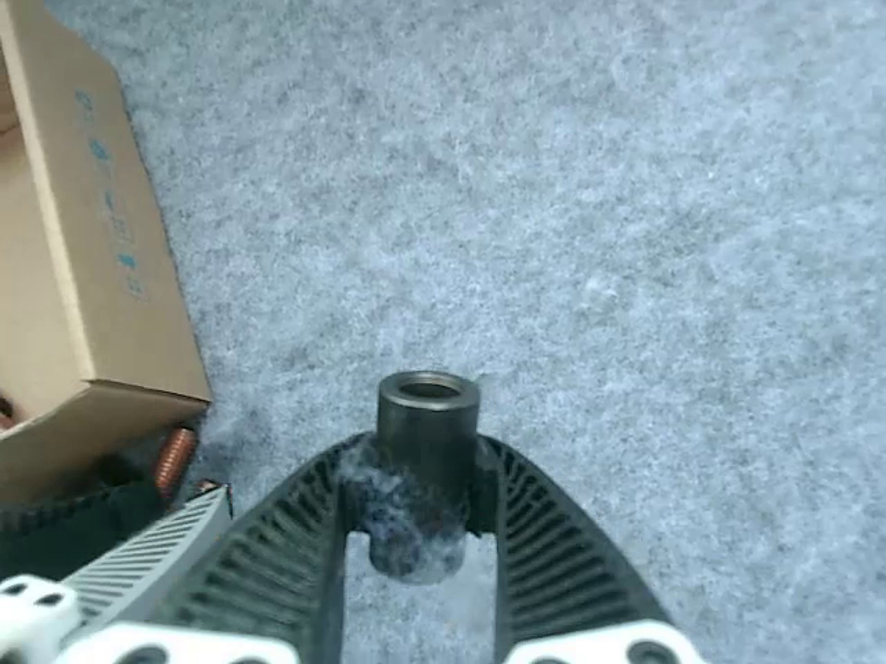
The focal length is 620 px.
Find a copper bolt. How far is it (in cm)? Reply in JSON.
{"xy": [180, 446], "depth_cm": 20.1}
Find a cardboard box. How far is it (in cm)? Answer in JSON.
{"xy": [100, 358], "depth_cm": 16.4}
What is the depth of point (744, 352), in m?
0.17
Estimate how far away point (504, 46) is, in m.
0.21
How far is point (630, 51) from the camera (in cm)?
19.8
